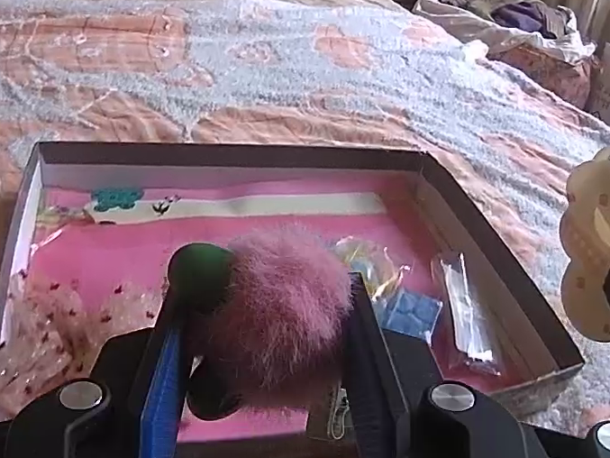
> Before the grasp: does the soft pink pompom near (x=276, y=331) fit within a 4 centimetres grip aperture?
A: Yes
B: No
A
